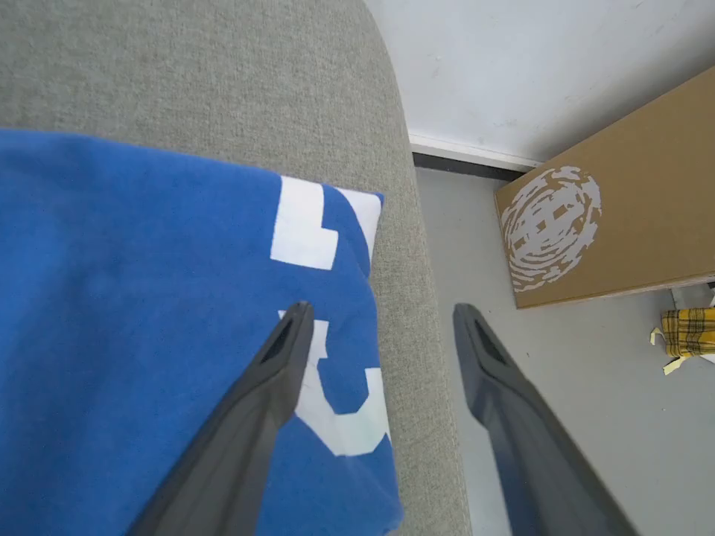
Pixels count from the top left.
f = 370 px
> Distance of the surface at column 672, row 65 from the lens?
Around 470 millimeters.
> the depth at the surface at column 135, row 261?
The camera is 141 millimeters from the surface at column 135, row 261.
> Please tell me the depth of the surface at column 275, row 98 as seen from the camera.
Looks like 186 millimeters.
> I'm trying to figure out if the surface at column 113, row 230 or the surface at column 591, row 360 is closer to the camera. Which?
The surface at column 113, row 230, I think.
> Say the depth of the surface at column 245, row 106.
Maybe 176 millimeters.
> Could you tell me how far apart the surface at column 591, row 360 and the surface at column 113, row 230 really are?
The distance is about 871 millimeters.
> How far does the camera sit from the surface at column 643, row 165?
Depth: 485 millimeters.
